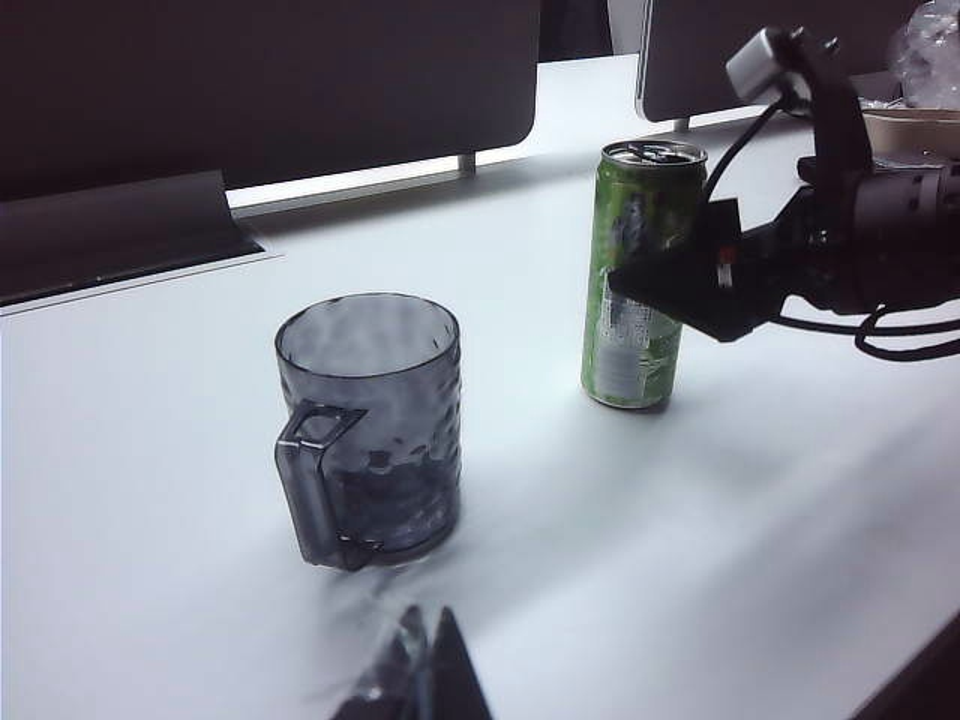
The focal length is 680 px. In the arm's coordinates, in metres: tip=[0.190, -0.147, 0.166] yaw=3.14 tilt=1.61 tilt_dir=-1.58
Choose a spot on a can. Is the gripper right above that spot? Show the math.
Can: pixel (632, 357)
Going straight down, the gripper lands: below the picture
Offset right in the picture ≈ 0.081 m
Offset up in the picture ≈ 0.274 m
Picture right, in the arm's axes = (cos(yaw), sin(yaw)) = (cos(3.14), sin(3.14)) = (-1.000, 0.002)
Picture up, in the arm's axes = (-sin(yaw), cos(yaw)) = (-0.002, -1.000)
Move = offset right × picture right + offset up × picture up = 0.081 × (-1.000, 0.002) + 0.274 × (-0.002, -1.000) = (-0.082, -0.274) m
New position = tip + move = (0.190, -0.147) + (-0.082, -0.274) = (0.108, -0.421) m
Length of the move = √((-0.082)² + (-0.274)²) = 0.286 m
Lined up (within 0.02 m)? 0.286 ≥ 0.02, so no
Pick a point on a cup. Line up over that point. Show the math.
Cup: pixel (368, 429)
Going straight down, the gripper lands: below the picture
Offset right in the picture ≈ -0.041 m
Offset up in the picture ≈ 0.149 m
Picture right, in the arm's axes = (cos(yaw), sin(yaw)) = (cos(3.14), sin(3.14)) = (-1.000, 0.002)
Picture up, in the arm's axes = (-sin(yaw), cos(yaw)) = (-0.002, -1.000)
Move = offset right × picture right + offset up × picture up = -0.041 × (-1.000, 0.002) + 0.149 × (-0.002, -1.000) = (0.041, -0.149) m
New position = tip + move = (0.190, -0.147) + (0.041, -0.149) = (0.231, -0.296) m
Length of the move = √(0.041² + (-0.149)²) = 0.155 m
Lined up before moving (within 0.02 m)? 0.155 ≥ 0.02, so no
